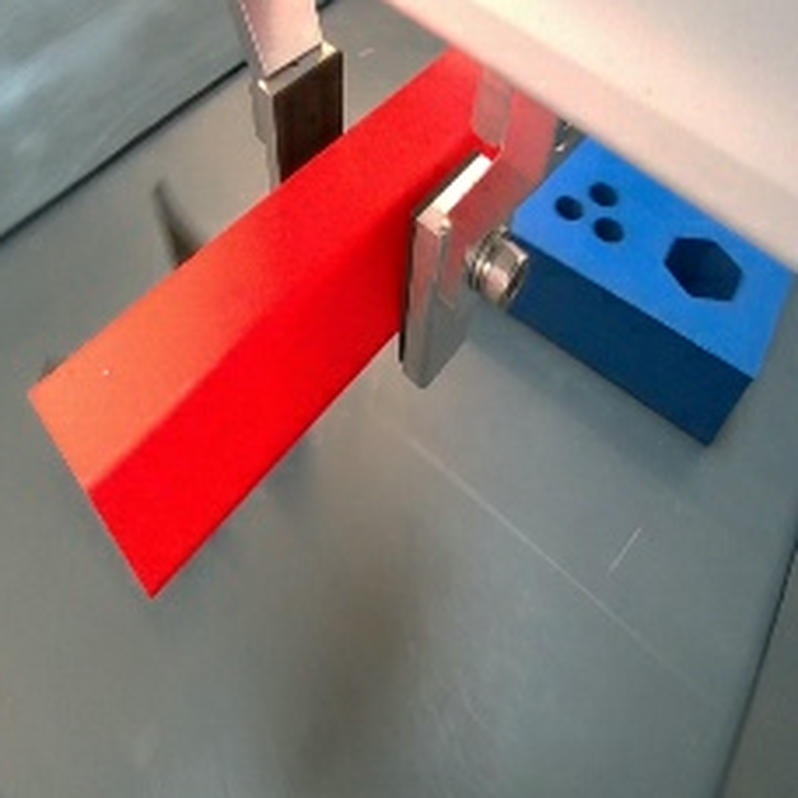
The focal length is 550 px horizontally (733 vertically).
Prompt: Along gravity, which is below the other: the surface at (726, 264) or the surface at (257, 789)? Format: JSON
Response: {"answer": "surface at (257, 789)"}

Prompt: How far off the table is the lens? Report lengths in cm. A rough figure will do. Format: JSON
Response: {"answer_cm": 28}

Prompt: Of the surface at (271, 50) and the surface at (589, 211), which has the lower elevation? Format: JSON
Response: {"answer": "surface at (589, 211)"}

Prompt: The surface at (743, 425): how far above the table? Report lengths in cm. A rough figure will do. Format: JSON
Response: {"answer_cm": 0}

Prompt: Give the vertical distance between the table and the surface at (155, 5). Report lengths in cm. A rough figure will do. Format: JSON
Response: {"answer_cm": 5}

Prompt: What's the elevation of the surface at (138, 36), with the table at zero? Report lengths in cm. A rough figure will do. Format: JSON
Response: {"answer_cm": 4}

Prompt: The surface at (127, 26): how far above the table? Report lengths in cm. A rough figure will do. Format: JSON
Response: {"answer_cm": 5}

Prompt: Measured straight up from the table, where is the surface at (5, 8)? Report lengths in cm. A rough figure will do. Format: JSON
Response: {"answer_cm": 8}

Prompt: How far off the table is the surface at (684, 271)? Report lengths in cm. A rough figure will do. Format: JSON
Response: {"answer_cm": 3}

